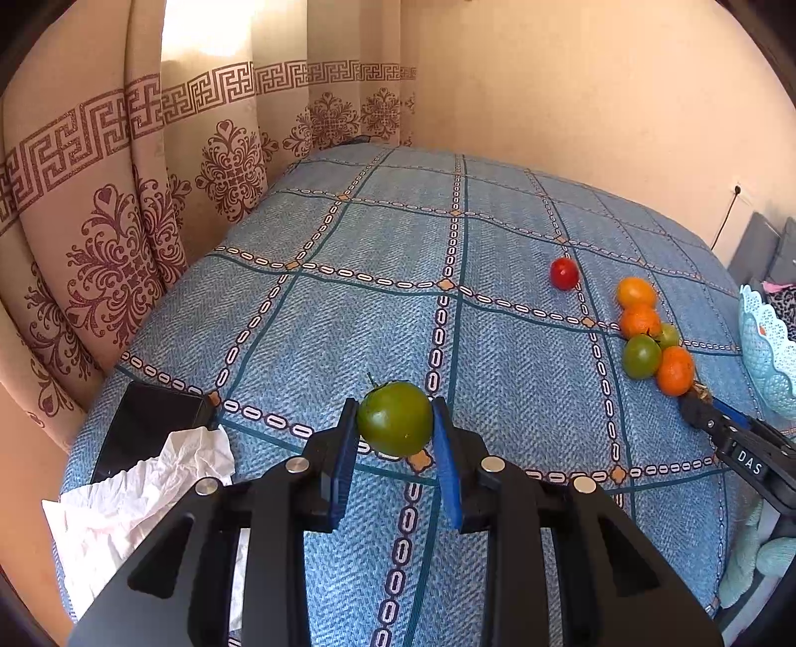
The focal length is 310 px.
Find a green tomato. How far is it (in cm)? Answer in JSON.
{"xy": [393, 416], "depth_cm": 10.3}
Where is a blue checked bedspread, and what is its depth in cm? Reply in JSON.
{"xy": [396, 264], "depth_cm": 25.0}
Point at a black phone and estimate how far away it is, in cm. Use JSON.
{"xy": [150, 412], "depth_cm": 13.8}
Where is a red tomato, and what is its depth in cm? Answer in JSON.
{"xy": [562, 268], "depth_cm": 23.5}
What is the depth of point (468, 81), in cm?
79.6
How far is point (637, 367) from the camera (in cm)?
17.1
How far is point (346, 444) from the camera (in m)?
0.087
